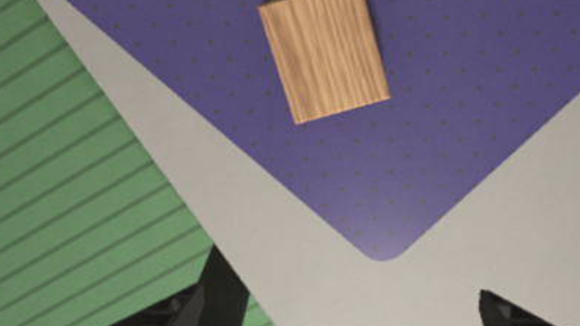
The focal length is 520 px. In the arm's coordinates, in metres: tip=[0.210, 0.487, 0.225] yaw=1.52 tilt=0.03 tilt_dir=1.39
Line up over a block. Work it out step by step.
Block: at (325, 49)
Going straight down, the gripper lands at: (335, 142)
Gap right in the picture ≈ -0.006 m
Gap up in the picture ≈ 0.058 m
Picture right, in the arm's axes = (cos(yaw), sin(yaw)) = (cos(1.52), sin(1.52)) = (0.051, 0.999)
Picture up, in the arm's axes = (-sin(yaw), cos(yaw)) = (-0.999, 0.051)
Move = gap right * picture right + gap up * picture up = -0.006 * (0.051, 0.999) + 0.058 * (-0.999, 0.051) = (-0.058, -0.003) m
Goal = tip + move = (0.210, 0.487) + (-0.058, -0.003) = (0.152, 0.484) m
Length of the move = sqrt((-0.058)^2 + (-0.003)^2) = 0.058 m
Lined up already (within 0.02 m)? 0.058 >= 0.02, so no
